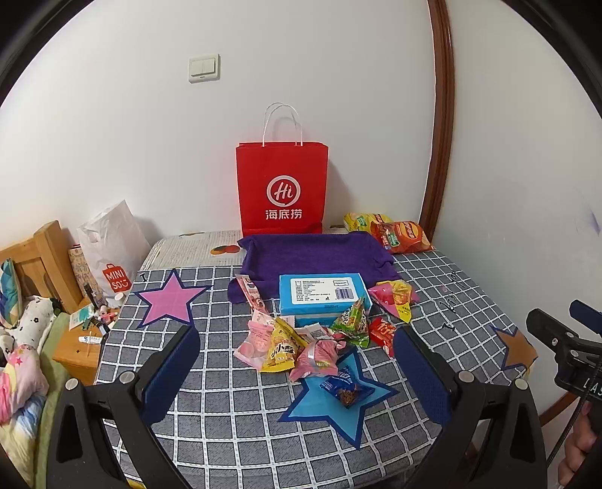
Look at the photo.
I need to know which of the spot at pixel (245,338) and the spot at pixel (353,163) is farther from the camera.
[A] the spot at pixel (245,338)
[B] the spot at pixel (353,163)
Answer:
B
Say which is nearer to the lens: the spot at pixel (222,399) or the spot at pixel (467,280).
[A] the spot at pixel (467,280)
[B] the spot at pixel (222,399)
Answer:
B
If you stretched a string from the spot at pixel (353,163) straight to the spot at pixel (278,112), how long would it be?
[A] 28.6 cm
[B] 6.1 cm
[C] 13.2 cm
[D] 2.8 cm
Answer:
A
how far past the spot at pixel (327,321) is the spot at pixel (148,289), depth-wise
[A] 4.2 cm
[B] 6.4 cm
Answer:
B
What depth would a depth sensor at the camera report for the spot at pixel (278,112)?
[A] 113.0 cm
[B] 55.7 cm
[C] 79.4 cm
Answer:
B
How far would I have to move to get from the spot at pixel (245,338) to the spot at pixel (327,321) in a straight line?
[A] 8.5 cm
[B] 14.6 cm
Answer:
B
